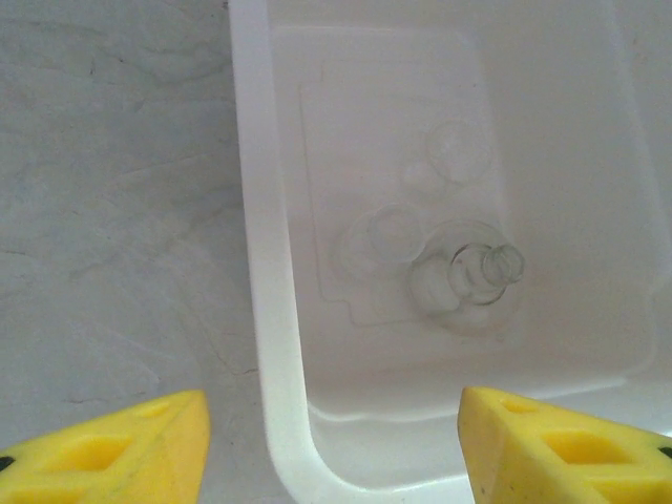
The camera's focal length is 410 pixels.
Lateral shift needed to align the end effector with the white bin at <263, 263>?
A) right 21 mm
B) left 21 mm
B
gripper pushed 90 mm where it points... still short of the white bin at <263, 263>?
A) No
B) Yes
A
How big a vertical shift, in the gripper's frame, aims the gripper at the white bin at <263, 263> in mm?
Up 15 mm
